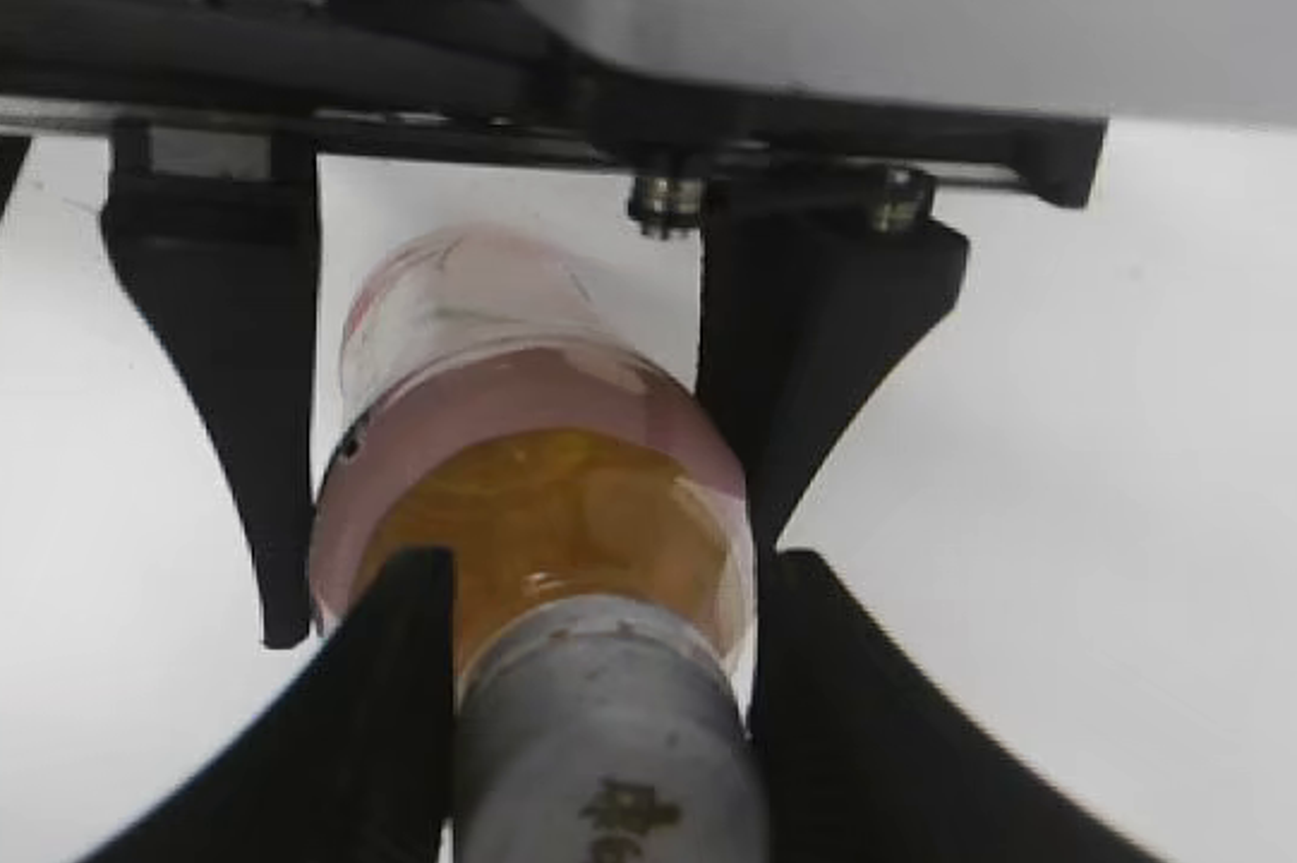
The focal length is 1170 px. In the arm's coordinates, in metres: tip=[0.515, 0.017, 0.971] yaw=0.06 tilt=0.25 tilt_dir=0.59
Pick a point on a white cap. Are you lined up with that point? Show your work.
White cap: at (612, 842)
Where the gripper would land: (610, 649)
Offset right in the picture ≈ -0.005 m
Offset up in the picture ≈ -0.004 m
Picture right, in the arm's axes = (cos(yaw), sin(yaw)) = (cos(0.06), sin(0.06)) = (0.998, 0.060)
Picture up, in the arm's axes = (-sin(yaw), cos(yaw)) = (-0.060, 0.998)
Move = offset right × picture right + offset up × picture up = -0.005 × (0.998, 0.060) + (-0.004) × (-0.060, 0.998) = (-0.005, -0.004) m
Goal = tip + move = (0.515, 0.017) + (-0.005, -0.004) = (0.510, 0.013) m
Length of the move = √((-0.005)² + (-0.004)²) = 0.006 m
Lined up (within 0.02 m)? 0.006 < 0.02, so yes
